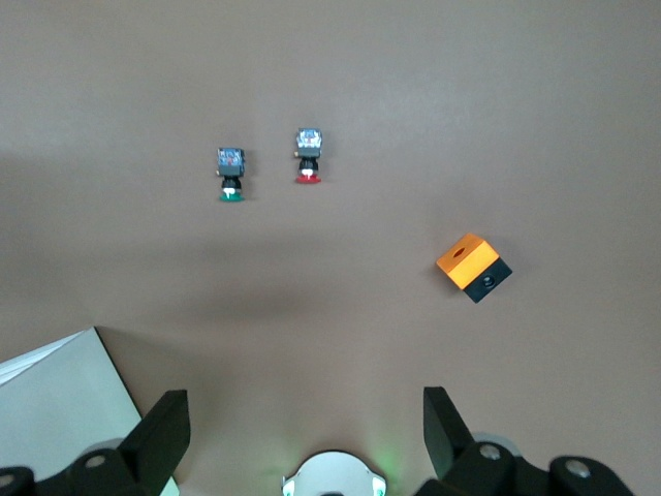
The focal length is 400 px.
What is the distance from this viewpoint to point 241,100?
0.60 metres

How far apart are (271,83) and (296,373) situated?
47.7 cm

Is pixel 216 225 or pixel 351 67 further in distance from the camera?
pixel 216 225

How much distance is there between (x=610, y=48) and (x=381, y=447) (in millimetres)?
744

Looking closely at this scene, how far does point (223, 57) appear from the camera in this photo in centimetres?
59.0

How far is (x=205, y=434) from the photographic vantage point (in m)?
0.72

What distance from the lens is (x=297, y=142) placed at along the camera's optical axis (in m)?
0.59

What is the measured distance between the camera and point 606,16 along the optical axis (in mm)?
570

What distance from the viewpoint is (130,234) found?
648 mm

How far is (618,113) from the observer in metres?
0.60

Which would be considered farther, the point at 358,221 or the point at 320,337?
the point at 320,337

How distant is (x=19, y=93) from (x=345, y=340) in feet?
2.10

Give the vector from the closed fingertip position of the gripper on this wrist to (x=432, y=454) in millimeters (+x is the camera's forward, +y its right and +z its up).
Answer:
(-26, 45, -11)

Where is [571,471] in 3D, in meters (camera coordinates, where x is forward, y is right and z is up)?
(0.094, 0.057, -0.053)

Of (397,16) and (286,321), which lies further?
(286,321)

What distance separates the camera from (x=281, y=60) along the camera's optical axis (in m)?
0.59

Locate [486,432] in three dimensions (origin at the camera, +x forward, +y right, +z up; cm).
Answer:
(71.6, 27.8, -33.0)

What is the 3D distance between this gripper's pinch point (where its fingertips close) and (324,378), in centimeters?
56.0

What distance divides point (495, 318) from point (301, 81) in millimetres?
494

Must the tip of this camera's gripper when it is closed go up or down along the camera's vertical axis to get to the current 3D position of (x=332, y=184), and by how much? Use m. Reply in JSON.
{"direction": "up", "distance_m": 0.162}

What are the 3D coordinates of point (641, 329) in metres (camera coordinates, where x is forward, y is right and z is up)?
(0.669, 0.523, -0.134)

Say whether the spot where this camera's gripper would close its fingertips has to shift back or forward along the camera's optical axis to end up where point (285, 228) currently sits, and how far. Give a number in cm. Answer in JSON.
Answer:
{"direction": "forward", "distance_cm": 48.0}

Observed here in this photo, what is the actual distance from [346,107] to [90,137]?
401mm

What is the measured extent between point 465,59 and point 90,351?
746 millimetres

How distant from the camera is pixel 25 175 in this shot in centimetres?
63.0
